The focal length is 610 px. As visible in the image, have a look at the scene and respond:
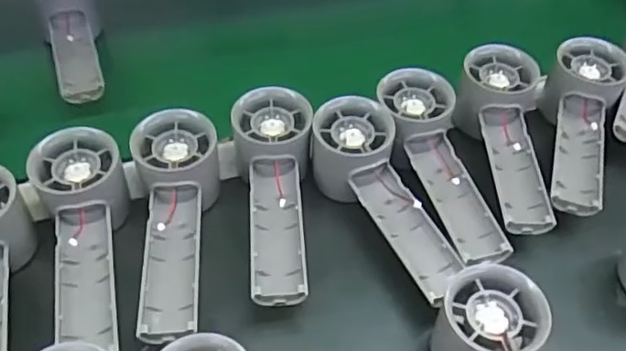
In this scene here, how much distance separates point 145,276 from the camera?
14.76 inches

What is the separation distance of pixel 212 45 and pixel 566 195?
0.81 metres

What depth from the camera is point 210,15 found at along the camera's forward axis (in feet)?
3.58

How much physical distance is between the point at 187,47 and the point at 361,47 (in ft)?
1.16

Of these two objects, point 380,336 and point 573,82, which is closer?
point 380,336

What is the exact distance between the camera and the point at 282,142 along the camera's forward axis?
42.6 cm

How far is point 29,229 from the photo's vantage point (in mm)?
407

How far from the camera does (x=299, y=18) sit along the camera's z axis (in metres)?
1.18

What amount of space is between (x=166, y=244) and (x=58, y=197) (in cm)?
7.6

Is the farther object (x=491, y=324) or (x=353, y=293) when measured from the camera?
(x=353, y=293)

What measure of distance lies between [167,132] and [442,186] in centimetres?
19.7

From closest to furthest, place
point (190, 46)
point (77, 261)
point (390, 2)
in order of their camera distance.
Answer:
point (77, 261) → point (190, 46) → point (390, 2)

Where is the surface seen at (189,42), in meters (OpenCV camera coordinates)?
(-0.219, -0.237, 1.090)

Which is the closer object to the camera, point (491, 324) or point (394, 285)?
point (491, 324)

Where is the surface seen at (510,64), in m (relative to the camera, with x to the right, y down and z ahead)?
(0.153, -0.086, 0.475)

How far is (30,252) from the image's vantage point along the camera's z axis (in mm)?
409

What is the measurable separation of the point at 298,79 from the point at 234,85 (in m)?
0.13

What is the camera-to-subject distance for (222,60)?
1.13m

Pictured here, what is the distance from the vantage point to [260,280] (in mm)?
376

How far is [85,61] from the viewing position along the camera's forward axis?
1.686ft

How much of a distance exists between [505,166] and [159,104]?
76.7 centimetres

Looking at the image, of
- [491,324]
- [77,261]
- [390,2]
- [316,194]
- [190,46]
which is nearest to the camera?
[491,324]

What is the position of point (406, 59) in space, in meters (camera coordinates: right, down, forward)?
(0.191, -0.236, 1.249)
